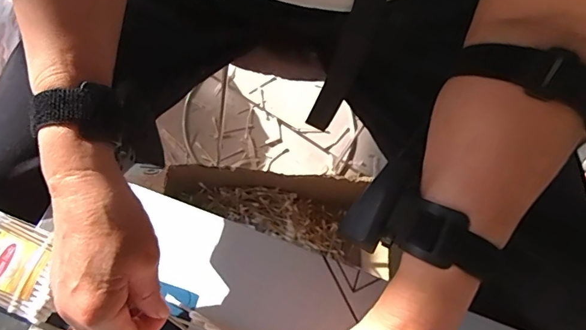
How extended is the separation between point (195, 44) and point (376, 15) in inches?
6.22

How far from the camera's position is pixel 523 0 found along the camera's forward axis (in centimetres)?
26.4

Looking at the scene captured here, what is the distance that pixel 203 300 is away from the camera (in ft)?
1.120

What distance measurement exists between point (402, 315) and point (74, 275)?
196mm

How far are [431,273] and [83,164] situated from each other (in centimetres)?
21.8

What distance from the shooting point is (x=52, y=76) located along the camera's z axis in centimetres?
24.2

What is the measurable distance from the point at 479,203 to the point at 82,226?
0.234 meters

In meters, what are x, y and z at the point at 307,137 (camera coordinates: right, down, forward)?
(0.023, -0.055, 0.904)

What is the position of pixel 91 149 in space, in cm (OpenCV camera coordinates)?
(-12.1, -0.9, 24.7)

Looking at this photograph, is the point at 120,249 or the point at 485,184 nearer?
the point at 120,249

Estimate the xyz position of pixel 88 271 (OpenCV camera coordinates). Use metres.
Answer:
(-0.117, 0.061, 0.238)

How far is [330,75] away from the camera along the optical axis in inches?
16.27

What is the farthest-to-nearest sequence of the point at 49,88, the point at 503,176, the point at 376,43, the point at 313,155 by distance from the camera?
1. the point at 313,155
2. the point at 376,43
3. the point at 503,176
4. the point at 49,88

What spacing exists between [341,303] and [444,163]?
0.138 m

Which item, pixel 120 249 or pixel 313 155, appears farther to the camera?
pixel 313 155

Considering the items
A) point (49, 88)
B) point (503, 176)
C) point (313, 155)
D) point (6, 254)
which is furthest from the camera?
point (313, 155)

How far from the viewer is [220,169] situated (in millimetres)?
685

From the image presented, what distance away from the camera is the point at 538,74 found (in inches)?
10.51

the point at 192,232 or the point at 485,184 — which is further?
the point at 192,232

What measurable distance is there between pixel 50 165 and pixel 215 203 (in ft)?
1.708

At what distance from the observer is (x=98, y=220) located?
242 millimetres

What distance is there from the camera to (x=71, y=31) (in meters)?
0.245

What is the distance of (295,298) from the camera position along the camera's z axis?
0.356m
